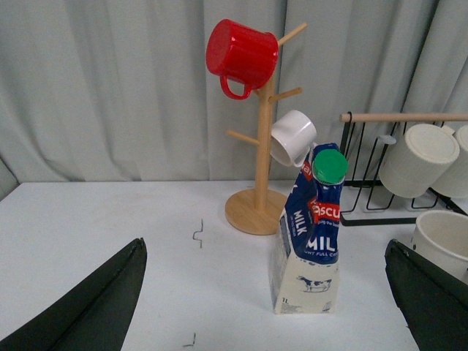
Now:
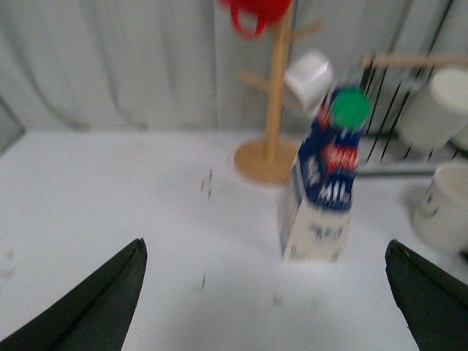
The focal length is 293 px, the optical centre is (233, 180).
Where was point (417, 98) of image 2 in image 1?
[395, 149]
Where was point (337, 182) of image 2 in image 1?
[323, 233]
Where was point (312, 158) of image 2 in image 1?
[298, 209]
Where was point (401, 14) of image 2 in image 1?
[373, 77]
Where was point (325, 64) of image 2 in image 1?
[307, 121]
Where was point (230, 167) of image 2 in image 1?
[221, 217]
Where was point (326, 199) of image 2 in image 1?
[313, 249]
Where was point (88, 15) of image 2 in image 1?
[90, 79]
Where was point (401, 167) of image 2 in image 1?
[387, 214]
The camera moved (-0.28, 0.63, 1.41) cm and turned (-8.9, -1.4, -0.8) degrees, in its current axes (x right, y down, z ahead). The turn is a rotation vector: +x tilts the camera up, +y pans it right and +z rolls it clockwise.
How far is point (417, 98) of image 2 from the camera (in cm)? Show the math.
Same point in image 1: (395, 149)
Lens distortion: small
Without the rotation = (395, 149) rotated by (8.9, 1.4, 0.8) degrees = (410, 103)
Parallax in x = 410 − 417 = -7 px, too small to triangulate
Depth by eye ≈ 40.7 cm
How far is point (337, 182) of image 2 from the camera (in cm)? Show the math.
Same point in image 1: (323, 233)
Lens distortion: small
Without the rotation = (323, 233) rotated by (8.9, 1.4, 0.8) degrees = (329, 188)
Parallax in x = 329 − 337 = -8 px, too small to triangulate
Depth by eye ≈ 25.7 cm
